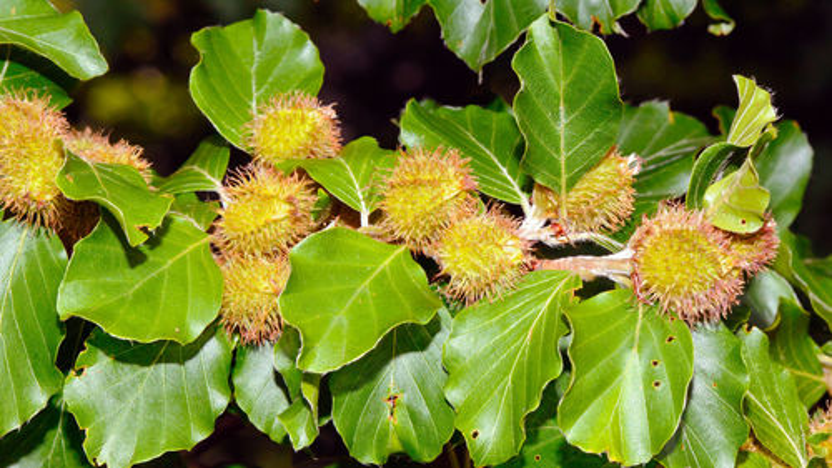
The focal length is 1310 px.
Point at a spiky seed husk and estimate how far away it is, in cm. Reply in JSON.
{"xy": [684, 265], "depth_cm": 28.7}
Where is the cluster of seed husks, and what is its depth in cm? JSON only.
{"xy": [270, 212], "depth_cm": 29.6}
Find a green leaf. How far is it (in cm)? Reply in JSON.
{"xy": [506, 362], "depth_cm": 29.7}
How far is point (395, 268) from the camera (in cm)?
29.1
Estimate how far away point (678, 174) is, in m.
0.352
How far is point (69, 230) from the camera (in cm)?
31.2
